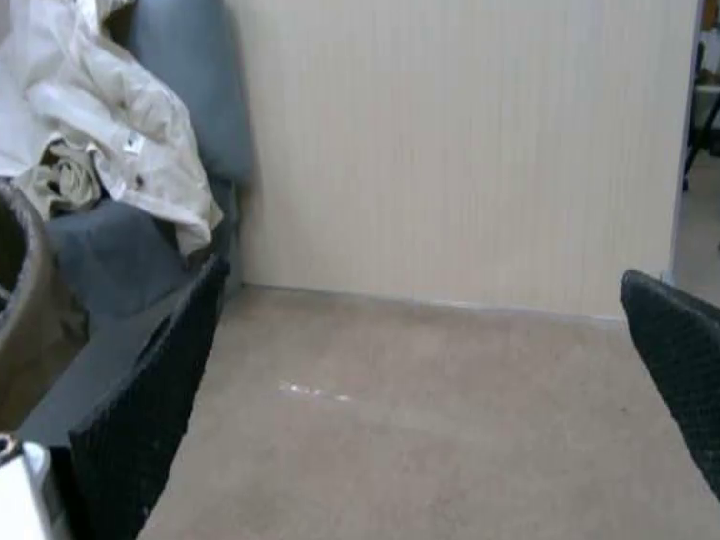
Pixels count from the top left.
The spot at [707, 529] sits 24.2 in from the camera.
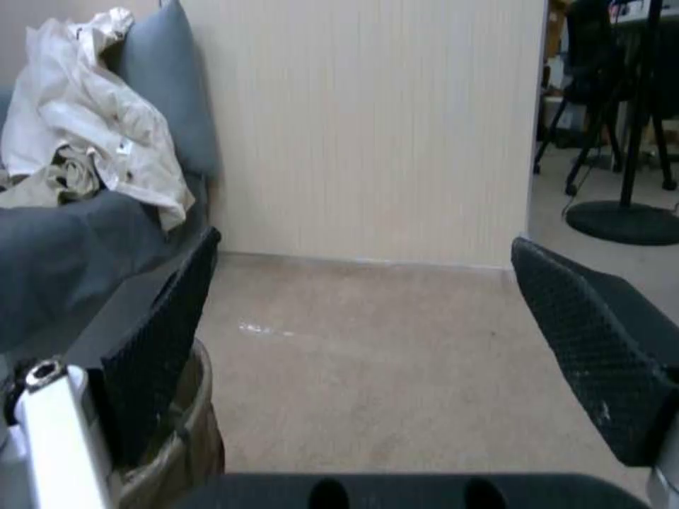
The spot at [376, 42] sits 43.7 in from the camera.
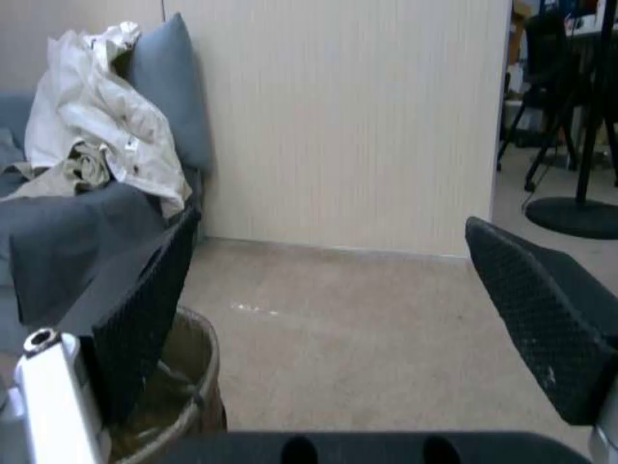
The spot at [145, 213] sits 42.3 in from the camera.
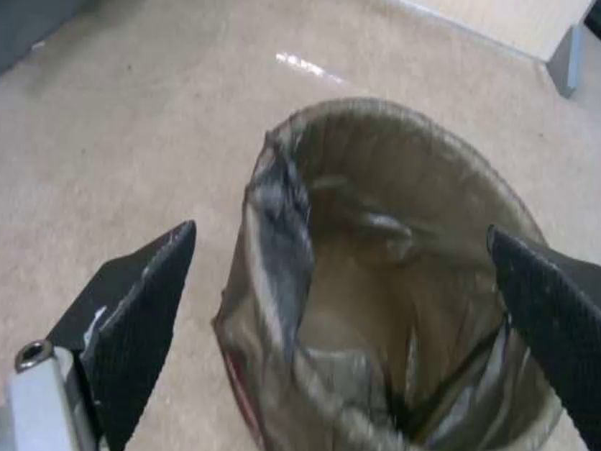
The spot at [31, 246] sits 17.9 in from the camera.
